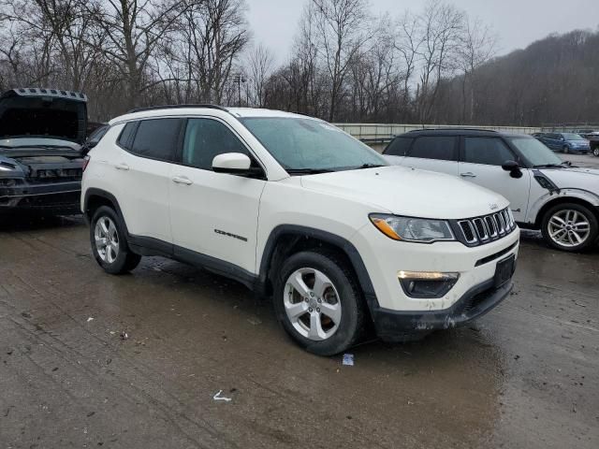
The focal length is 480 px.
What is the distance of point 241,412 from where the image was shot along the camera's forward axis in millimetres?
2877

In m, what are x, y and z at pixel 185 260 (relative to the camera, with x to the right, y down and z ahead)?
(-1.06, 0.34, 4.48)

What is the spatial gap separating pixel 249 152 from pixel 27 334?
7.67 ft

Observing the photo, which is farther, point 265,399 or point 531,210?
point 531,210

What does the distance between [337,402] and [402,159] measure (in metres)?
6.02

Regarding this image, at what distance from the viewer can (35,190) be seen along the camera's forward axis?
7441mm

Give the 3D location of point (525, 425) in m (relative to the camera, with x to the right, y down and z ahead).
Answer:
(1.31, 1.17, 2.79)

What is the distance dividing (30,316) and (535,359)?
4.23 metres

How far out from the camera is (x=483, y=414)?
2.90 meters

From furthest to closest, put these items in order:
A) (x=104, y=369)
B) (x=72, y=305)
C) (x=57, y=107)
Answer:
1. (x=57, y=107)
2. (x=72, y=305)
3. (x=104, y=369)

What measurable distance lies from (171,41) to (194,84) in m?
6.19

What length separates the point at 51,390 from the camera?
122 inches

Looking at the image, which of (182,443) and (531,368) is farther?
(531,368)

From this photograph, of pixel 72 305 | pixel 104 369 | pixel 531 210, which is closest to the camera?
pixel 104 369

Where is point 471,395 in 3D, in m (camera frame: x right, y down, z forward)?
(1.11, 1.11, 3.12)

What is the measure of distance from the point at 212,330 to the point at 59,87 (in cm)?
3322

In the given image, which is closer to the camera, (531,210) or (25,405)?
(25,405)

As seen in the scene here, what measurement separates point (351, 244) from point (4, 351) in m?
2.73

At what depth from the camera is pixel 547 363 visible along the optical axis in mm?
3549

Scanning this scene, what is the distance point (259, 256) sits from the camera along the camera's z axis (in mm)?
3768

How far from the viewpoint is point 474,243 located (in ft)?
10.5

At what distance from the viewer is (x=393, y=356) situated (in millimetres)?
3615

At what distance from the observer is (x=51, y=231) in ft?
26.1
